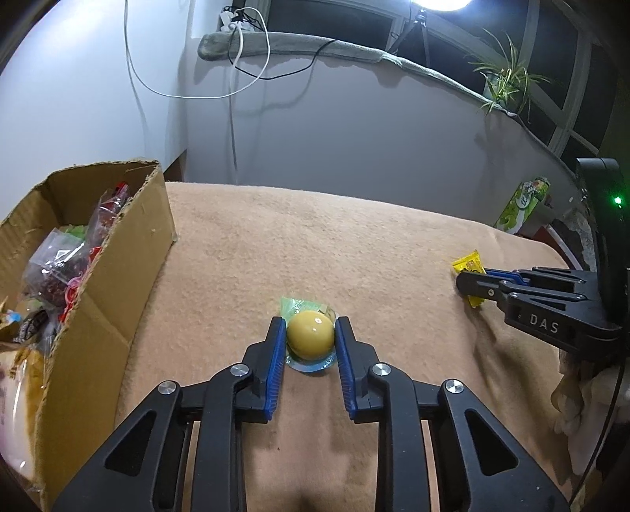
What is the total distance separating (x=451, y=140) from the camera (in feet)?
1.736

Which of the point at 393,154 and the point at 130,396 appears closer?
the point at 130,396

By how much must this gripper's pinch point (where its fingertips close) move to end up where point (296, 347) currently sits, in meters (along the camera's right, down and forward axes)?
(-0.007, 0.006, -0.018)

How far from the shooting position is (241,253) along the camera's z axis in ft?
0.552

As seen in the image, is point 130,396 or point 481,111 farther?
point 481,111

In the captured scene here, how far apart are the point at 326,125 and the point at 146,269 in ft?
1.793

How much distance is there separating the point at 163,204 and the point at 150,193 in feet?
0.076

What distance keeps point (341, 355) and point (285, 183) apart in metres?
0.614

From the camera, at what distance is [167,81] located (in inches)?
13.39

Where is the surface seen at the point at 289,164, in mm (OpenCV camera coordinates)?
(-57, -260, 606)

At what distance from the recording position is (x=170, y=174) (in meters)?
0.563

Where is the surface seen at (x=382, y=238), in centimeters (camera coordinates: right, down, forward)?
(6.3, -2.1, 20.5)

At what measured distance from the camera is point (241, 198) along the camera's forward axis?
0.688 ft

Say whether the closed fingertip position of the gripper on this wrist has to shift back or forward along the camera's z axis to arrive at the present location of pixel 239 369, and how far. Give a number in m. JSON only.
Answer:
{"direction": "back", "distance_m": 0.054}

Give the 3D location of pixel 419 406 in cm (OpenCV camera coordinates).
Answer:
(3.5, 4.6, 6.3)

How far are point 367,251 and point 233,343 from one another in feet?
0.403

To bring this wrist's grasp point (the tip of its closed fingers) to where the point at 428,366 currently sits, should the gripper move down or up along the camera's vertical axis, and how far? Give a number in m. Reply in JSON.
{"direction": "down", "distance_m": 0.032}

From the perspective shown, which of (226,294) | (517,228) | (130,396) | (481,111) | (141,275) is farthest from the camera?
(517,228)

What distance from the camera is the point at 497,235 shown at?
259mm

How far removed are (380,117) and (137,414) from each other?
25.61 inches

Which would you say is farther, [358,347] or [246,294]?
[246,294]

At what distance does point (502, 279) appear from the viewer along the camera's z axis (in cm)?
13.6

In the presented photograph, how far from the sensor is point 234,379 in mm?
71

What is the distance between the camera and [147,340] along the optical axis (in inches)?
4.43

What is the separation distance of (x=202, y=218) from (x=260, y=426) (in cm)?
16.0

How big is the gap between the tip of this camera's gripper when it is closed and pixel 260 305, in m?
0.034

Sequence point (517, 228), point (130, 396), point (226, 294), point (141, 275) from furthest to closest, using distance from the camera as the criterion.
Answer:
point (517, 228), point (226, 294), point (141, 275), point (130, 396)
